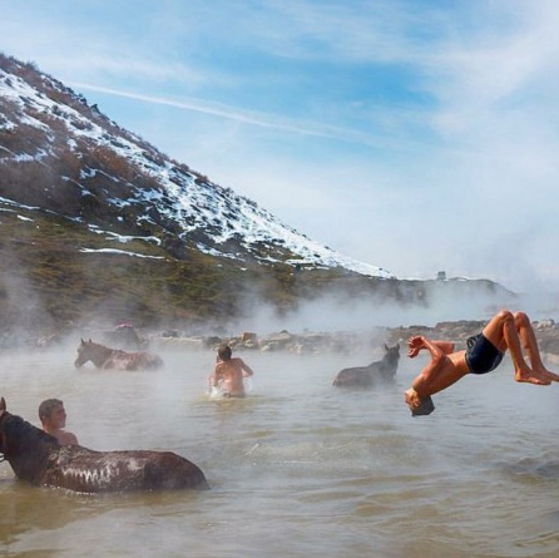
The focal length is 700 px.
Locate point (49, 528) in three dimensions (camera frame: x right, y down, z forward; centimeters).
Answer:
(-271, 295, 830)

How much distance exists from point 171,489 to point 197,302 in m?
47.7

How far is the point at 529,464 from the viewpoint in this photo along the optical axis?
10835 millimetres

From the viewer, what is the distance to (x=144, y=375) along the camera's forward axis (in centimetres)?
2536

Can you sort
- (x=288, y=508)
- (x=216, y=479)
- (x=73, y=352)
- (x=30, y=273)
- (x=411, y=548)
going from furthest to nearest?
(x=30, y=273) → (x=73, y=352) → (x=216, y=479) → (x=288, y=508) → (x=411, y=548)

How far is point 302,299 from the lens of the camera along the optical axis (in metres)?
70.1

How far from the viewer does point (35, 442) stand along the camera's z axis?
10.8 m

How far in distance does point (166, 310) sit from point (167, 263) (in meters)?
20.2

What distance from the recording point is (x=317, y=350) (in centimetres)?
3217

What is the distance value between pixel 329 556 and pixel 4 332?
3365 cm

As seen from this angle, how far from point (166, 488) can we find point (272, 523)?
7.12ft

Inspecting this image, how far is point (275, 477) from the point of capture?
10.6 meters

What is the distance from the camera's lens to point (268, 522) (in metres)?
8.22

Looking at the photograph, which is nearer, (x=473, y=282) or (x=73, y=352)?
(x=73, y=352)

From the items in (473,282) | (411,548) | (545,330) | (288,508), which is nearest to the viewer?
(411,548)

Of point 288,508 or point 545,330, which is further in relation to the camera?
point 545,330

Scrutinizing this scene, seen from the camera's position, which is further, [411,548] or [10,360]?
[10,360]

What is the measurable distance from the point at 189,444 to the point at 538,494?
21.6 feet

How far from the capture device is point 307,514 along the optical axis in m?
8.53

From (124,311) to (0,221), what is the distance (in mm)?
31305

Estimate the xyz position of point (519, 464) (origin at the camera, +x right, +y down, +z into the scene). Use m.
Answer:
(3.78, 2.93, 10.82)

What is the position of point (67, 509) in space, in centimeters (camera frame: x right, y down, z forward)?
(-277, 301, 916)

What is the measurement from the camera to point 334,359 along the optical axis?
30.2 meters
